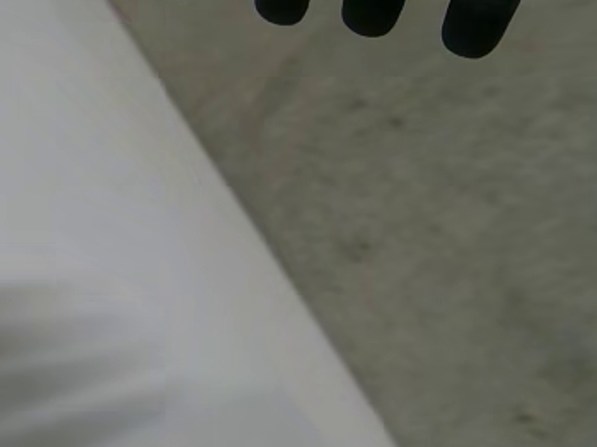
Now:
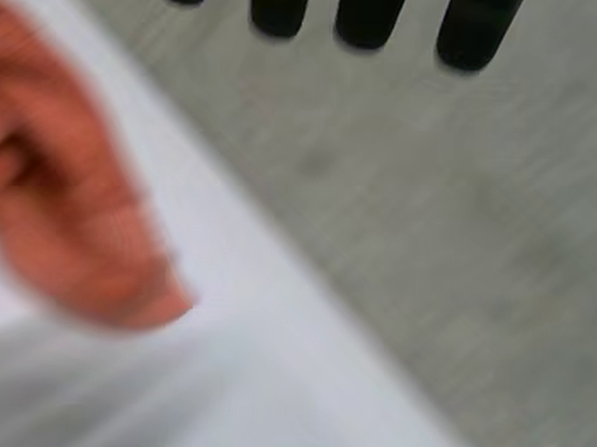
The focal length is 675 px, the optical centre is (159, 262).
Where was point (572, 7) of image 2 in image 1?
out of view
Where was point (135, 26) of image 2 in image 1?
[196, 97]
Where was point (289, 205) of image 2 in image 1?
[321, 288]
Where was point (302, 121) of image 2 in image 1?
[346, 210]
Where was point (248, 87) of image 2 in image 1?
[297, 170]
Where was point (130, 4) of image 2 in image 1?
[194, 76]
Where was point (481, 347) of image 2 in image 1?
out of view
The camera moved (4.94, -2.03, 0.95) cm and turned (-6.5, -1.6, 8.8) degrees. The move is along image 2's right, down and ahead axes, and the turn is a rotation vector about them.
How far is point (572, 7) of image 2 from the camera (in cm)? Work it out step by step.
Same point in image 1: out of view, so can't triangulate
Estimated depth ≈ 50.0 cm
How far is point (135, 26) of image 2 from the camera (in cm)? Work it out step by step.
Same point in image 1: (196, 97)
Lens distortion: small
With the camera's turn undone = (196, 97) rotated by (6.5, 1.6, -8.8) degrees = (184, 8)
Parallax in x = 184 - 135 = 49 px
Pixels from centre = 184 - 159 = 25 px
Depth = (focal length × move right - pixels from centre × move ahead) / parallax = (675 × 4.94 - 25 × 0.95) / 49 = (3334.5 - 23.75) / 49 = 3310.75 / 49 = 67.6 cm
